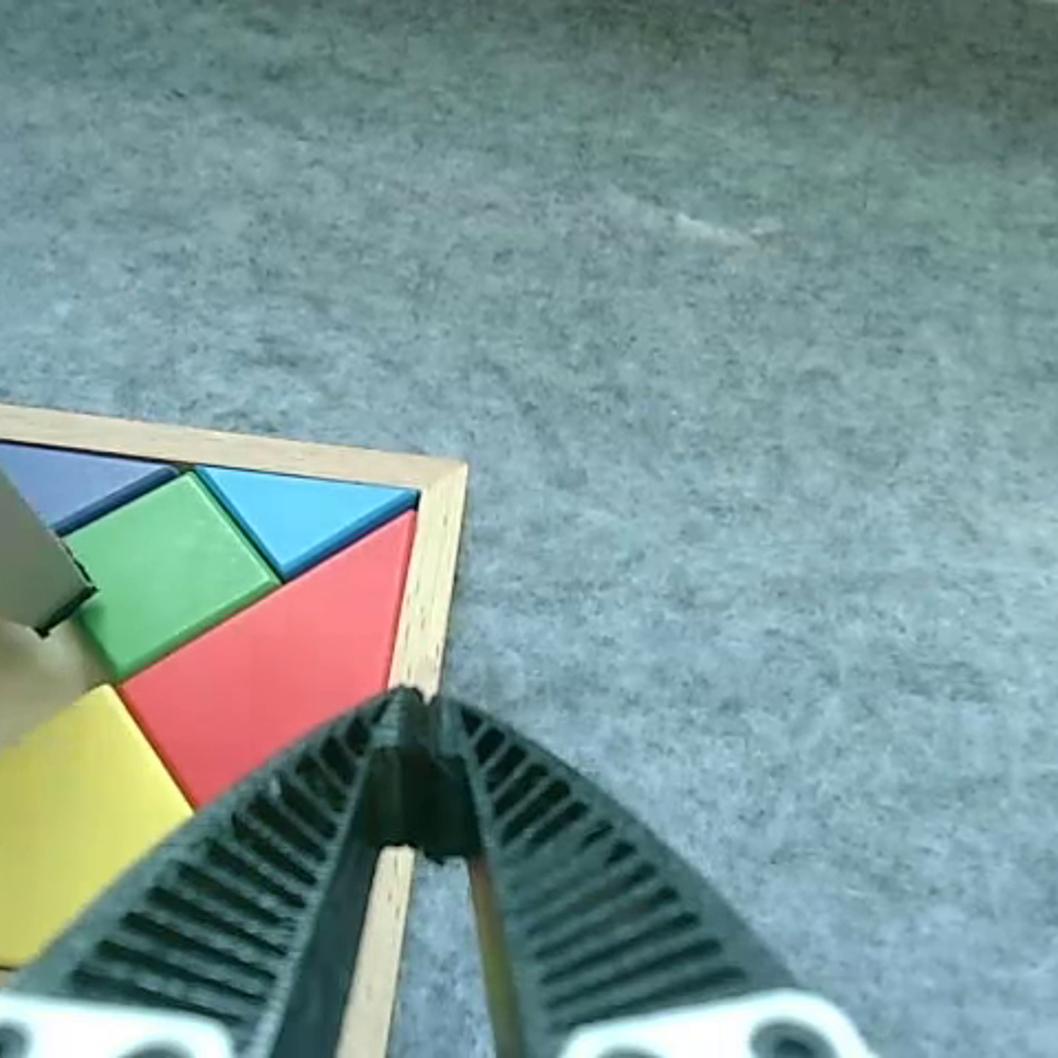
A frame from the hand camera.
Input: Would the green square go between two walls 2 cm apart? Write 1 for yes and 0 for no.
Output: 0
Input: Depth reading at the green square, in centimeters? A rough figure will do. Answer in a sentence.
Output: The estimated depth of the green square from the camera is 20 cm.
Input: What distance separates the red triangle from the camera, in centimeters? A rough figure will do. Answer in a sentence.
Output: The red triangle lies at roughly 19 cm from the camera.
